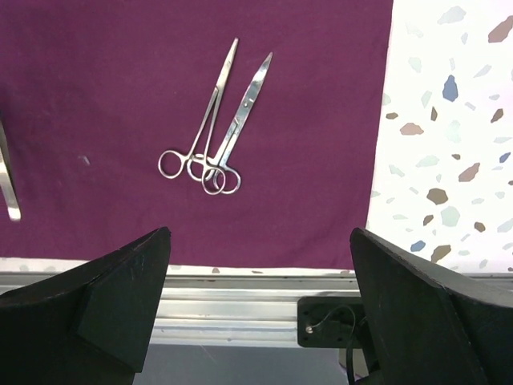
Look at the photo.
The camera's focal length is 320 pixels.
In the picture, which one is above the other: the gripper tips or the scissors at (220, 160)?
the scissors at (220, 160)
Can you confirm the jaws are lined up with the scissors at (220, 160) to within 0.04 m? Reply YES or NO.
NO
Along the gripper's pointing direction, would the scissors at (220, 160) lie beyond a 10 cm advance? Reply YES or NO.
YES
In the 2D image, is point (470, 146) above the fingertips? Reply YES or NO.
YES
